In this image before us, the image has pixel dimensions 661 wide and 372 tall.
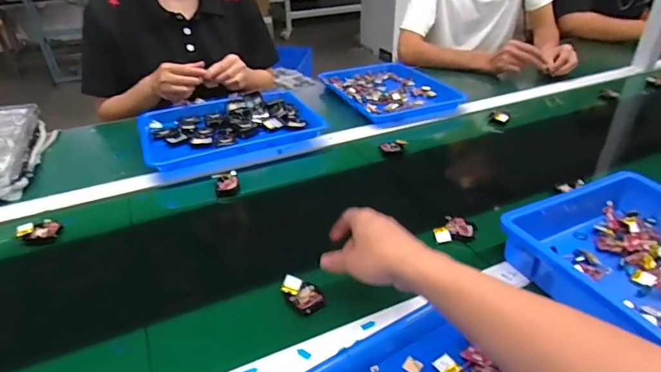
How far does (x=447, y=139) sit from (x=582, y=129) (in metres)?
0.477

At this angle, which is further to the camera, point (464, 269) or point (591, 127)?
point (591, 127)

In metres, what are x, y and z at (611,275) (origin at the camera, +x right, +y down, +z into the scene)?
(0.327, 0.104, 0.503)

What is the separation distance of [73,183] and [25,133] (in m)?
0.143

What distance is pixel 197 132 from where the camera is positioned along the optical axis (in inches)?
32.19

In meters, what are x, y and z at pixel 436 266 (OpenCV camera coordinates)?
(0.092, 0.069, 0.375)

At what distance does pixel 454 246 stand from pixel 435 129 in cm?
96.8

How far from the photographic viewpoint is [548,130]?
1592mm

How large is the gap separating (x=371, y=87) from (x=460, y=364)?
2.444 ft

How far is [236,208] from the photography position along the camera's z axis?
1.193m

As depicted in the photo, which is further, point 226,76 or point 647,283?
point 226,76

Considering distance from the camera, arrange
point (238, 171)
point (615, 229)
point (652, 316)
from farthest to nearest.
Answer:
point (238, 171) > point (615, 229) > point (652, 316)

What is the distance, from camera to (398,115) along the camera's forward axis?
90.9 cm

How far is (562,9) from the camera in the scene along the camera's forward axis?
1421 millimetres

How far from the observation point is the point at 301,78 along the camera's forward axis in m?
1.817

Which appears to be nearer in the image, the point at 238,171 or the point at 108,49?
the point at 238,171

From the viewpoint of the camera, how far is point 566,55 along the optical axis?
1071 mm

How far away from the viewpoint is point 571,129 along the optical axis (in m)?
1.544

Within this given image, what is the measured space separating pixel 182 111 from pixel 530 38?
3.511 feet

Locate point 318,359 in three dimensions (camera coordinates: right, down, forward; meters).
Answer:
(-0.012, 0.176, 0.439)

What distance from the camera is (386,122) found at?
0.889 metres

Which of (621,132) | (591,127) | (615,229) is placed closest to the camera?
(615,229)

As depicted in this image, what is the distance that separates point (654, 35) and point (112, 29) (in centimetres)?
127.8
